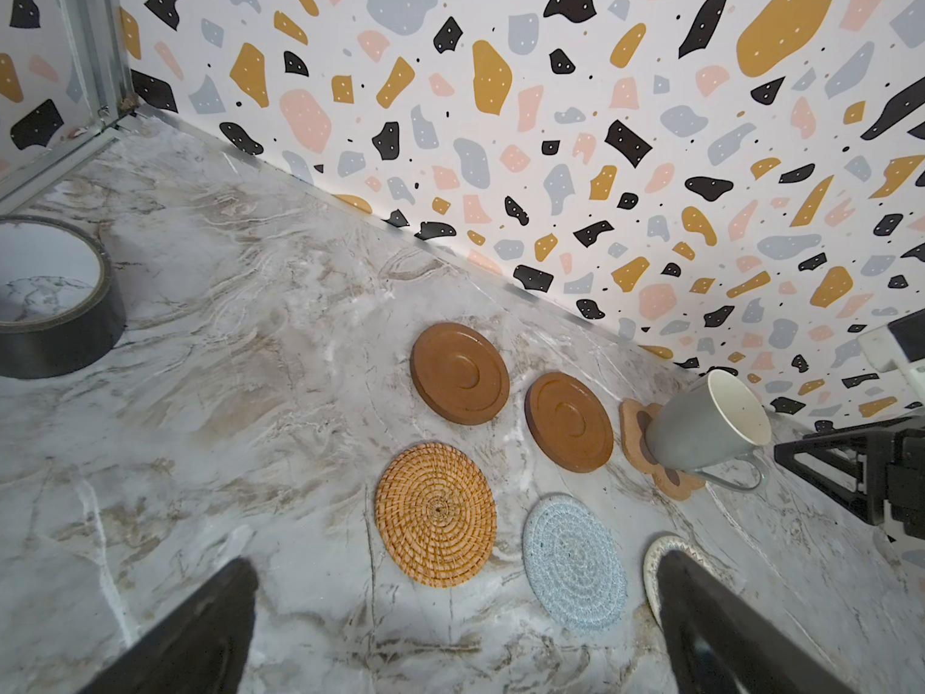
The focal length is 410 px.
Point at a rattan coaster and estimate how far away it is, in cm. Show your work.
Pixel: (435, 500)
Edge pixels: (383, 540), (490, 490)
Size in the image = sqrt((490 - 383)**2 + (540 - 490)**2) = 118 px
True size ~ 10.2 cm
Depth = focal length * true size / size in the image = 410 * 10.2 / 118 = 35.4 cm
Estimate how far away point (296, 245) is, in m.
0.43
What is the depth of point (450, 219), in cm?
52.9
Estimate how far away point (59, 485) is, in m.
0.25
